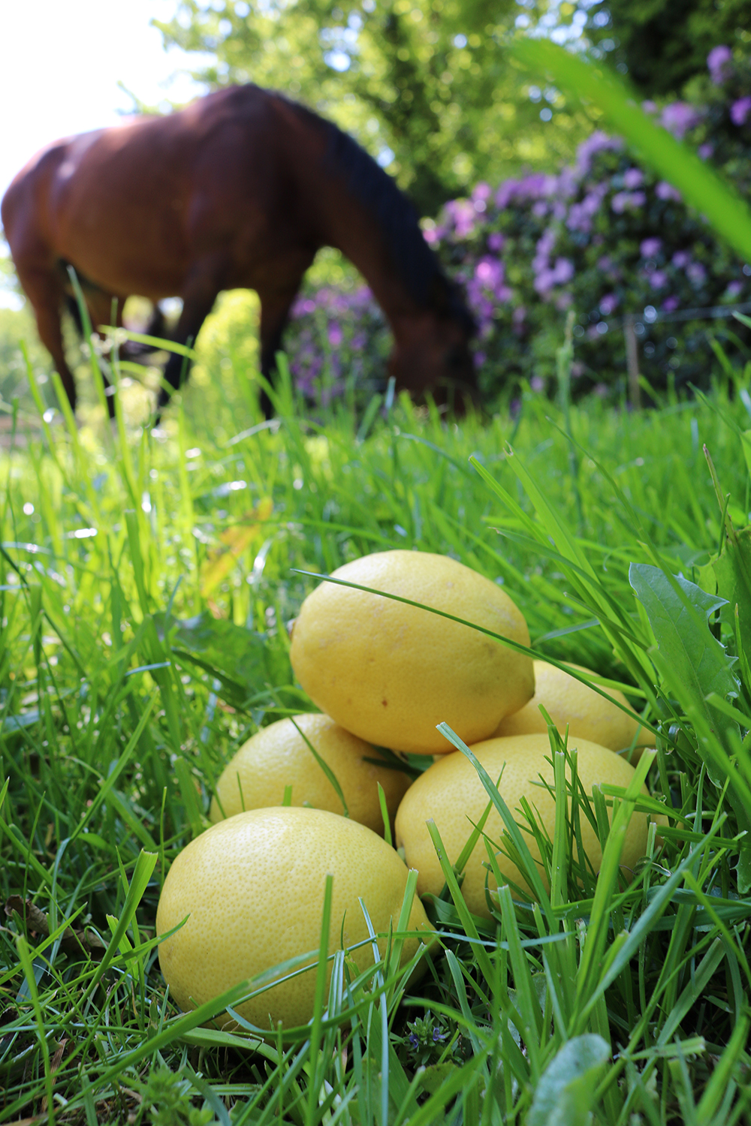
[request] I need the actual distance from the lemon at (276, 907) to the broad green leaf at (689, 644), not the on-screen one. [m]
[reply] 0.152
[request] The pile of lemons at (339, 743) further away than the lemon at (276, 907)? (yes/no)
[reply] yes
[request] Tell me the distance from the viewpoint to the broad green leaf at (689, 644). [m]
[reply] 0.271
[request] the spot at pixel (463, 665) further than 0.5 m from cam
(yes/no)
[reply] no
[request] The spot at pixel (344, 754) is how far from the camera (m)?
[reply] 0.318
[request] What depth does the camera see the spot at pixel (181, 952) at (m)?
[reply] 0.267
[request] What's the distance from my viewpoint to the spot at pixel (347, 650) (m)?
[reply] 0.304
